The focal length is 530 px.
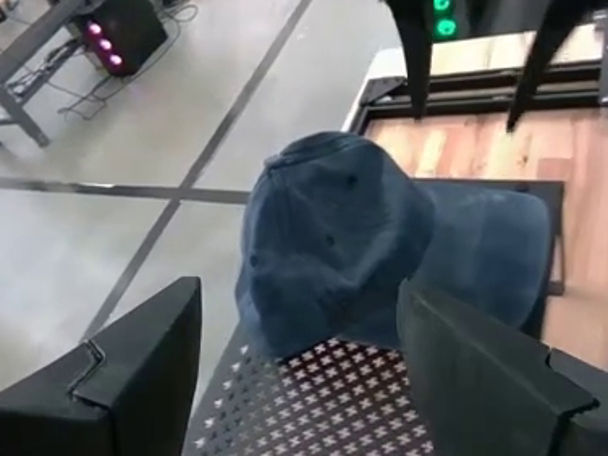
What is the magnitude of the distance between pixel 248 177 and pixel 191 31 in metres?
1.860

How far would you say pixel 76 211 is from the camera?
102.15 inches

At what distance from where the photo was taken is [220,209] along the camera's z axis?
2.197 meters

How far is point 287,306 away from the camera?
39.0cm

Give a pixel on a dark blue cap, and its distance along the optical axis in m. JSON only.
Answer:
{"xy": [340, 249], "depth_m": 0.397}

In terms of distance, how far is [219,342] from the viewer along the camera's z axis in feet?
5.676

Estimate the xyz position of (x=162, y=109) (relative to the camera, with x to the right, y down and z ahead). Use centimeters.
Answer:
(-83.2, -69.6, 299.8)

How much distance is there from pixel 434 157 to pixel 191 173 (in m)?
1.868

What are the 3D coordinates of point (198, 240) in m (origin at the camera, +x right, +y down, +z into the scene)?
(-0.435, 0.050, 2.111)

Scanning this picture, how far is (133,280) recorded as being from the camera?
2.090 metres

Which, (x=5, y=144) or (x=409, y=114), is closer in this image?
(x=409, y=114)

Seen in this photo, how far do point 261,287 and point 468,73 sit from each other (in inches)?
21.90

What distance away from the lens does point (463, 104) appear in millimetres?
758

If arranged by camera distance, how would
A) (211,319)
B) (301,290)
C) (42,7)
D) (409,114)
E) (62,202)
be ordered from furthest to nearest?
(42,7) > (62,202) > (211,319) > (409,114) > (301,290)

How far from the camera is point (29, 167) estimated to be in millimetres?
3101

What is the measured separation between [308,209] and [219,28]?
3415mm

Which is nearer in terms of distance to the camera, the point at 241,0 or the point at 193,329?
the point at 193,329

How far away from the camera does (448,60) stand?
2.781ft
